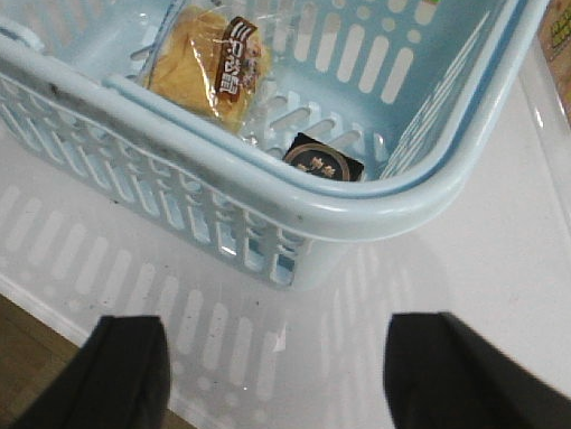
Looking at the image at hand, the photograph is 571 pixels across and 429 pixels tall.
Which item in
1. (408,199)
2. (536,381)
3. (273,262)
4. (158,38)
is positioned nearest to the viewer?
(536,381)

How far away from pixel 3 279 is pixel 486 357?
347 millimetres

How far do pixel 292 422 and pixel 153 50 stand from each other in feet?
0.868

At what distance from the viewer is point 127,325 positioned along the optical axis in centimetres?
10.5

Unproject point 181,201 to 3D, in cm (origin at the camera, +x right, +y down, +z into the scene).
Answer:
(-5.9, -0.8, 31.1)

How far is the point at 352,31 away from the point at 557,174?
0.650 ft

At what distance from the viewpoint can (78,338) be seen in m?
0.350

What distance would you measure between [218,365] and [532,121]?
1.055 feet

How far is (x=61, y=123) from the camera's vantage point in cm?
30.6

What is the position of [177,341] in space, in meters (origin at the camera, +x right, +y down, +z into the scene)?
(-0.070, 0.082, 0.355)

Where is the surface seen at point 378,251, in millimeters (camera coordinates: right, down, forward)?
(67, 26, 398)

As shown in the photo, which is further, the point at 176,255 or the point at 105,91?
the point at 176,255

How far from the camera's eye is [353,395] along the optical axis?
1.154 ft

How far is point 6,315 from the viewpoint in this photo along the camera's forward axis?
1.100m

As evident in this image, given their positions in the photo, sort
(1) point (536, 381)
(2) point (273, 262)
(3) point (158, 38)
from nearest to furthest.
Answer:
(1) point (536, 381) → (2) point (273, 262) → (3) point (158, 38)

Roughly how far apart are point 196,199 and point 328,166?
0.393 ft

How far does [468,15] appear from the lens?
0.327m

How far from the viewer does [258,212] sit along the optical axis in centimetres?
21.0

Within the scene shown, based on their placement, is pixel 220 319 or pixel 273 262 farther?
pixel 220 319

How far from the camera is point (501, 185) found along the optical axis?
1.425 ft

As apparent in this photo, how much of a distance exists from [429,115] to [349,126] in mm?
138

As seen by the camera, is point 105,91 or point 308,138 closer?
point 105,91

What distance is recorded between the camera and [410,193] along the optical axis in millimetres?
203
